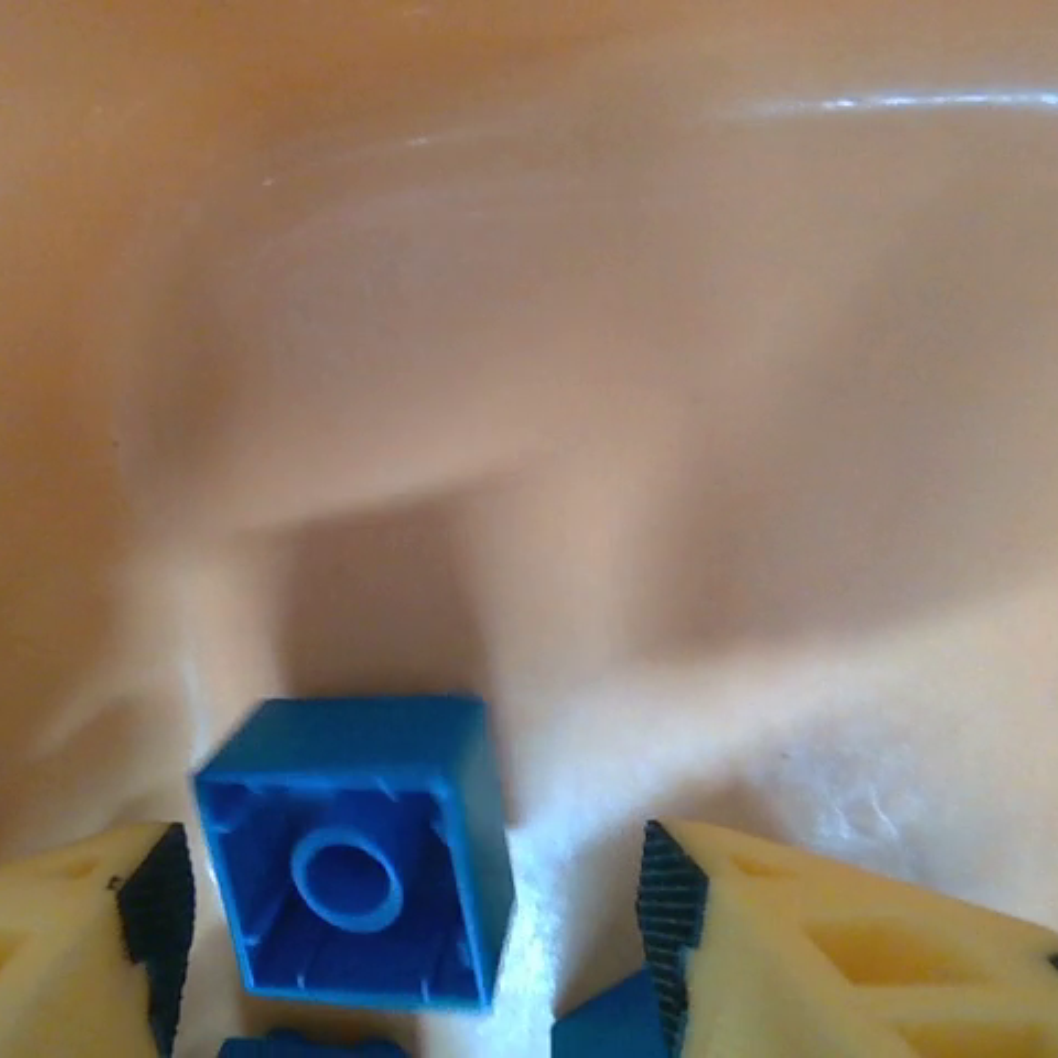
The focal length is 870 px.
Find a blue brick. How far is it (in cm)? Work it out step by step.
Position in the image: (351, 849)
Edges: (352, 697), (352, 1006)
Size in pixels = 1006 - 697 = 309 px
True size ≈ 3.7 cm
Distance = focal length * true size / size in pixels = 870 * 3.7 / 309 = 10.4 cm
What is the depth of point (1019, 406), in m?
0.094
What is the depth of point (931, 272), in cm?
9.1
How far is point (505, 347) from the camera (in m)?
0.101
